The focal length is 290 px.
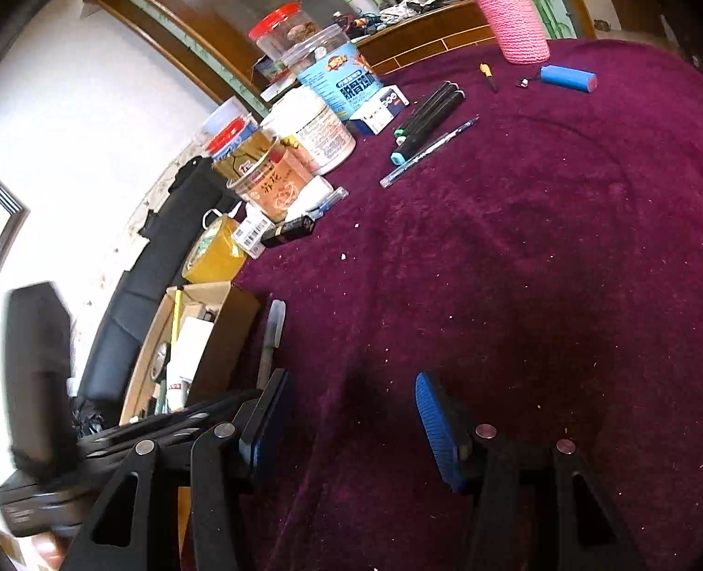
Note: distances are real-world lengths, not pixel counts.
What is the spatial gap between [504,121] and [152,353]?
51.4 centimetres

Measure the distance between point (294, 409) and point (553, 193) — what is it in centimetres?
22.9

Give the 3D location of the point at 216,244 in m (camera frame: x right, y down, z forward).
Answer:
(-0.171, -0.053, 0.329)

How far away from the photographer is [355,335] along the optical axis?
0.183 m

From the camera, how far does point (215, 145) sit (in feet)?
0.866

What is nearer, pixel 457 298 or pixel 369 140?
pixel 457 298

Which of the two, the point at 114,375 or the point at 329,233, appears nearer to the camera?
the point at 329,233

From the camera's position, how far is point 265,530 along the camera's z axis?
0.130 metres

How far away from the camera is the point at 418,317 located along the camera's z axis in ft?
0.535

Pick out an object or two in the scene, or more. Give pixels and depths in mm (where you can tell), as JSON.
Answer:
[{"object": "pink knitted holder", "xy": [514, 23]}, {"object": "blue pen", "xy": [431, 147], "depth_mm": 244}, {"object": "blue cylinder", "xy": [568, 78]}, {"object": "box", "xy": [232, 324], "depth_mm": 231}]

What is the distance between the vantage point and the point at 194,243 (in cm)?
114.3

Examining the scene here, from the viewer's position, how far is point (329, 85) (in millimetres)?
325

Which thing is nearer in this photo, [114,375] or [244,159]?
[244,159]

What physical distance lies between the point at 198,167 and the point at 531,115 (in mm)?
1480

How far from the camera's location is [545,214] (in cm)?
14.4

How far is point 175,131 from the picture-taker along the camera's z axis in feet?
4.120

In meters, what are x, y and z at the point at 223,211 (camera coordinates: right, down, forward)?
(-0.618, -0.365, 1.246)

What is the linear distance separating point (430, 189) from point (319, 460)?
21.4 centimetres
